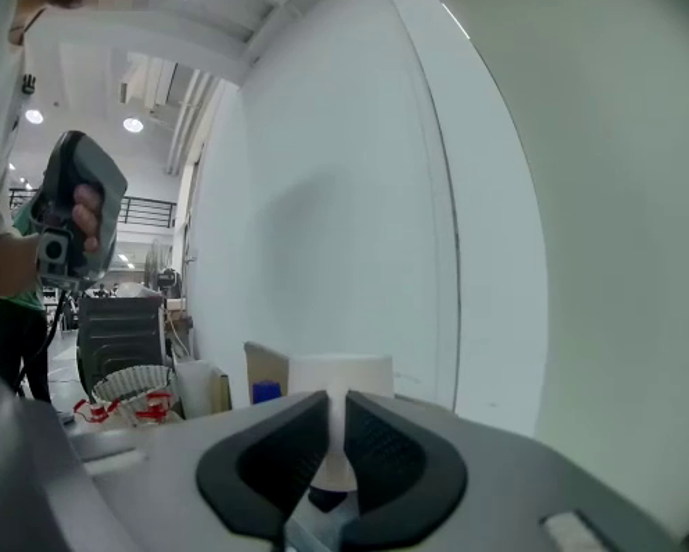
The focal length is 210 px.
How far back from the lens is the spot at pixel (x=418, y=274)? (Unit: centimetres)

29.3 cm.

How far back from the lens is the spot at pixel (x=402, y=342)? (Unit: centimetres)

29.9 cm.

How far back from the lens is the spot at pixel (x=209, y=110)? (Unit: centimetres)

332.4 cm.

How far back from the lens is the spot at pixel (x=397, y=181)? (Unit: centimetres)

32.8 cm.

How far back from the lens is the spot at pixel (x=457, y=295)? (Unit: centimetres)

24.1 cm.

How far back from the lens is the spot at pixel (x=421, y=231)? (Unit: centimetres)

29.5 cm.

